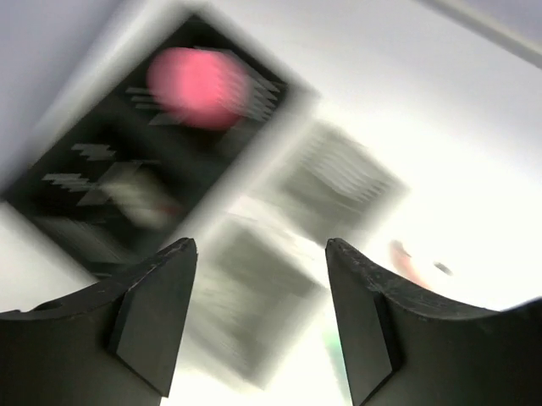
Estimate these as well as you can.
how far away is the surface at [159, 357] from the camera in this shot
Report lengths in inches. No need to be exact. ~4 in
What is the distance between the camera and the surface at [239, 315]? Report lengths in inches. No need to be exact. ~13 in
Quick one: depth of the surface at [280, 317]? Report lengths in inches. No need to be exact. ~13 in
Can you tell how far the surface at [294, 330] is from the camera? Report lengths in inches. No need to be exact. ~13 in
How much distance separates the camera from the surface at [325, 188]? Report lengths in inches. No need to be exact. ~14 in
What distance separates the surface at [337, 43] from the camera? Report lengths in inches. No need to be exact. ~16 in
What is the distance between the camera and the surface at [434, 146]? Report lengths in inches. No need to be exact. ~15 in
